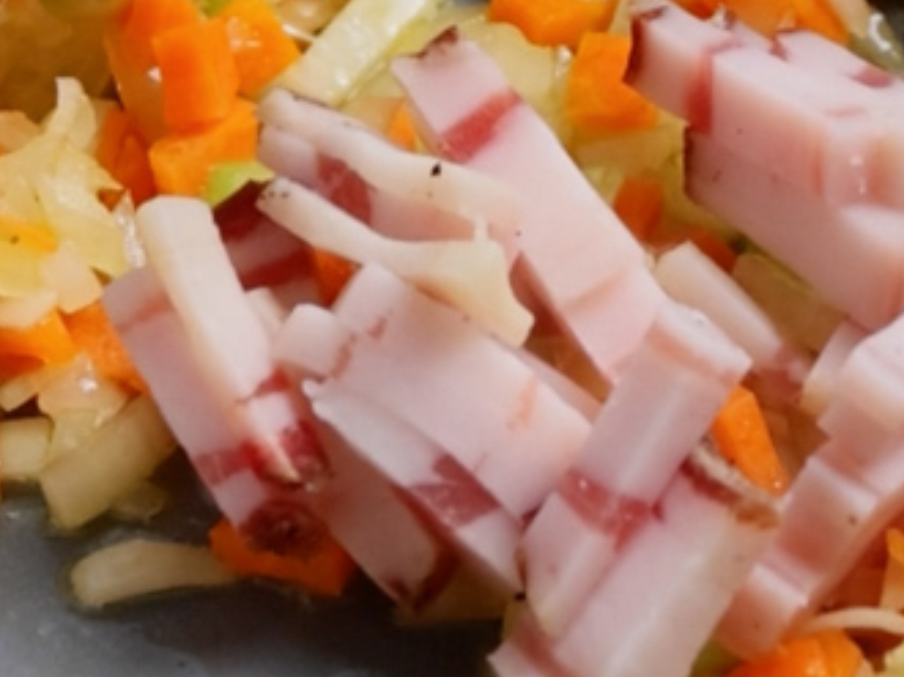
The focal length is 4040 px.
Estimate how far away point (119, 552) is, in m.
0.367
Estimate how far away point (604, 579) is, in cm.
34.2
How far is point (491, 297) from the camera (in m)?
0.354
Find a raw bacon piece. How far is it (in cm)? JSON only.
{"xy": [639, 623], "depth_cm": 34.0}
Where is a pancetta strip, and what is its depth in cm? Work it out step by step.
Position in the image: (628, 459)
Edges: (535, 615), (710, 322)
Size in the image = sqrt((710 - 535)^2 + (615 - 322)^2) = 341 px
Real size: about 2.9 cm
Distance = focal length * real size / size in the image = 4040 * 2.9 / 341 = 34.4 cm
